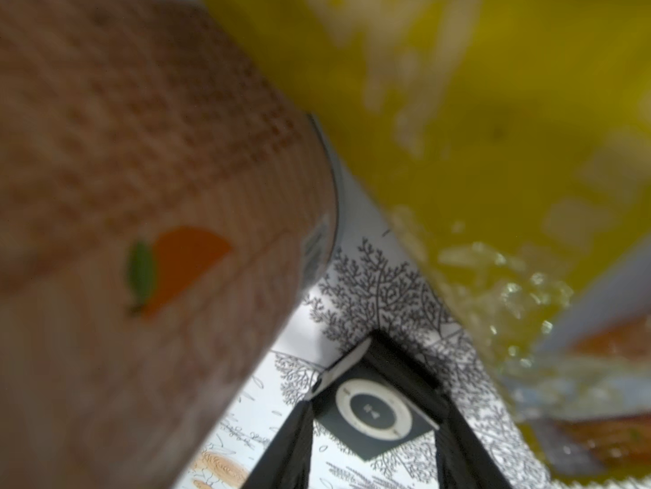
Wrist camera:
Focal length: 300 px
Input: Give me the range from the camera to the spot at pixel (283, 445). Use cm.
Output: About 7.5 centimeters.
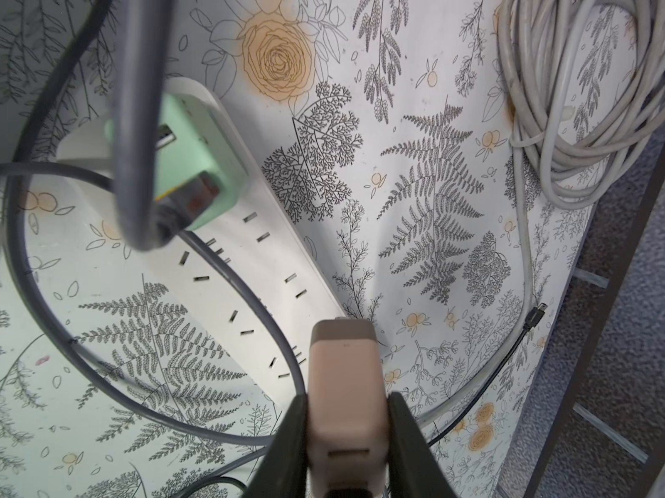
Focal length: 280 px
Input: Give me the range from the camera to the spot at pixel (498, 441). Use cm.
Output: About 36.3 centimeters.
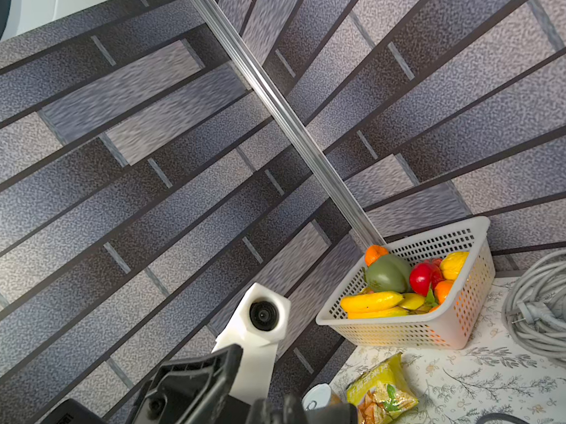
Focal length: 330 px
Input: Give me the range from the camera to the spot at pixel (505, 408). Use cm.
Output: About 43.4 centimeters.
